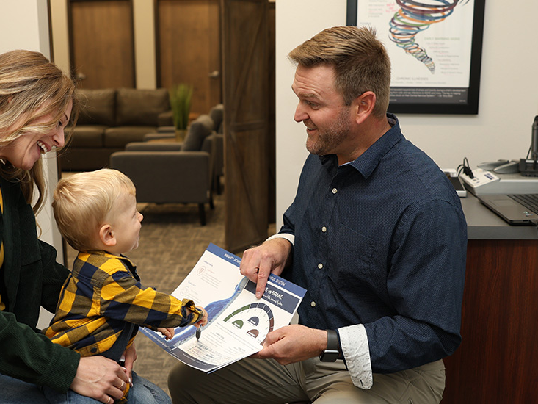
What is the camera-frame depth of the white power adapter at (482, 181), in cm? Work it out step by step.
Edges: (461, 181), (500, 178)
Actual span across the view ≈ 14.4 cm
Apparent span = √((500 - 461)² + (181 - 178)²) = 39 px
Focal length ≈ 660 px
Distance from the camera = focal length · actual span / apparent span = 660 · 14.4 / 39 = 243.7 cm
